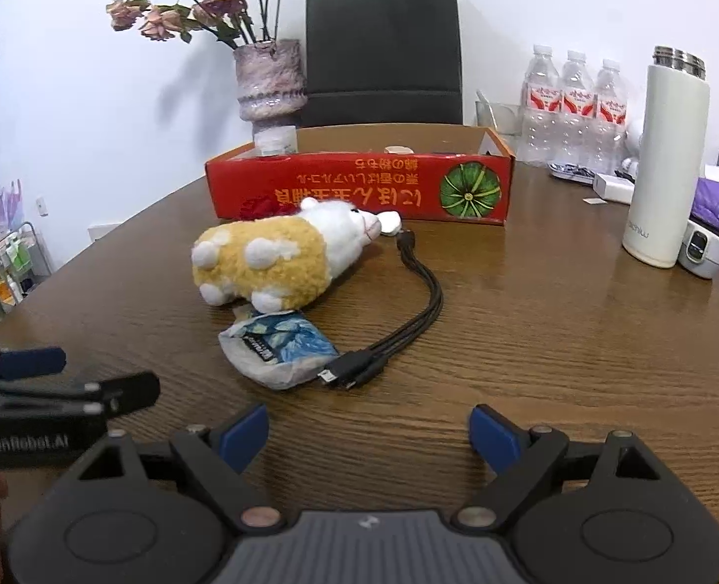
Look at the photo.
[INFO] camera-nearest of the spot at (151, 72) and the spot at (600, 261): the spot at (600, 261)
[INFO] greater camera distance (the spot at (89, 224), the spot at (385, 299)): the spot at (89, 224)
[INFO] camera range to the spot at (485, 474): 5.3 in
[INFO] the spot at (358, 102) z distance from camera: 21.5 in
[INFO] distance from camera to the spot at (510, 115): 21.8 in
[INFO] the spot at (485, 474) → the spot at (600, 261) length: 9.5 in
